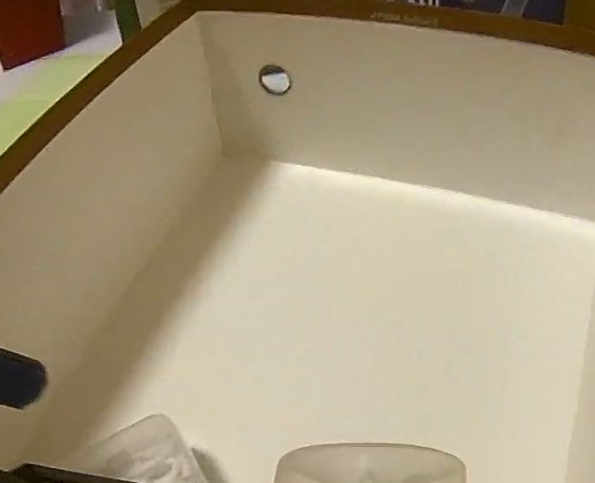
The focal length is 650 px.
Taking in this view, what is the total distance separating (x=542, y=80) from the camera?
0.31 m

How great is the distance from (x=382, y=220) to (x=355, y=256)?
0.03 m

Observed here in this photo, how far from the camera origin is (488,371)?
0.945ft

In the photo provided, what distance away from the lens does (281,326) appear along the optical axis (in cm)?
32.1

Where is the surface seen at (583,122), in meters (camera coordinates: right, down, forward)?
(0.143, -0.067, 0.314)

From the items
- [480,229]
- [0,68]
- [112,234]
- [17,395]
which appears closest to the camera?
[17,395]

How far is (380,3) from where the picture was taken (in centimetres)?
32.4

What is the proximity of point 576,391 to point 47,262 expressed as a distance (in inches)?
9.71

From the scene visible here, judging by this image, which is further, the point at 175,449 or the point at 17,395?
the point at 175,449

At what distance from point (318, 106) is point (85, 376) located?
19.5 cm

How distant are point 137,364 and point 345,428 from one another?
0.11 meters

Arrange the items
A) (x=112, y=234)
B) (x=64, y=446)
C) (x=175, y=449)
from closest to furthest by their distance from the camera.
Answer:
(x=175, y=449), (x=64, y=446), (x=112, y=234)

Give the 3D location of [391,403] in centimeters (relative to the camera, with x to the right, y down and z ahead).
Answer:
(4.1, 7.1, 28.1)

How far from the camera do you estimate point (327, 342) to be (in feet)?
1.02

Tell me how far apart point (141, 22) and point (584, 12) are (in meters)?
0.37

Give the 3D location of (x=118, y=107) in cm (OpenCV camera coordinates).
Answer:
(-8.9, -6.9, 31.6)

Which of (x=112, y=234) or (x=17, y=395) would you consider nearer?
(x=17, y=395)

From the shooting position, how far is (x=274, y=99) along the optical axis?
0.39 m

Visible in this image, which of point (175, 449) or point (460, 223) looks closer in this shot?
point (175, 449)

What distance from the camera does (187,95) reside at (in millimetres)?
373

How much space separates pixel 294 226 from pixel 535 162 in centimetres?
13.8

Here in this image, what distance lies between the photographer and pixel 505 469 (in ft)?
0.82

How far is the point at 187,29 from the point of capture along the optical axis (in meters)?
0.36
